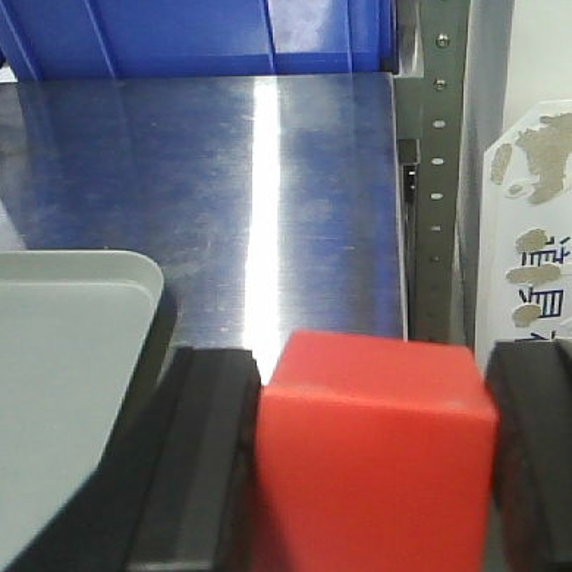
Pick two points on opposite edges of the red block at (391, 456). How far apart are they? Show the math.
Real span: about 3.2 cm
Opposite edges: (256, 450), (493, 461)
Span in pixels = sqrt((493 - 256)^2 + (461 - 450)^2) = 237 px
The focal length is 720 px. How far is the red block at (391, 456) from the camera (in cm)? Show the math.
Distance from the camera = focal length * real span / span in pixels = 720 * 3.2 / 237 = 9.7 cm
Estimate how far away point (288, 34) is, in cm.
60.5
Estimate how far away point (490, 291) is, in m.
1.020
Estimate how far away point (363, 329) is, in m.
0.386
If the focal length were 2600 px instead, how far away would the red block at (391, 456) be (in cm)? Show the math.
Distance from the camera = focal length * real span / span in pixels = 2600 * 3.2 / 237 = 35.1 cm
